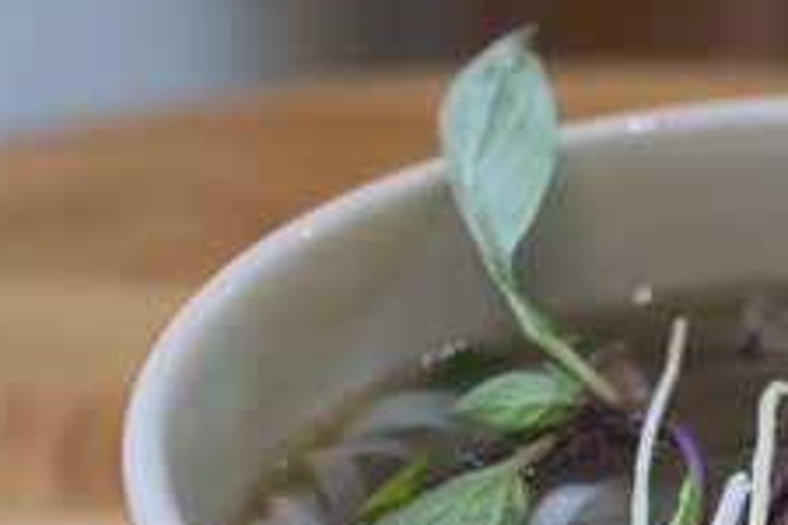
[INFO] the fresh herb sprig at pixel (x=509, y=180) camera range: 506 mm
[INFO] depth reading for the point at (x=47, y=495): 583 mm
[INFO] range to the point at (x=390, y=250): 501 mm
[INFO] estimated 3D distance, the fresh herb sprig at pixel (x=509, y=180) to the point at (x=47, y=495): 118 mm
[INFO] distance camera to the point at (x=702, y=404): 526 mm
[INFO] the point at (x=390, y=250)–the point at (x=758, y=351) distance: 65 mm
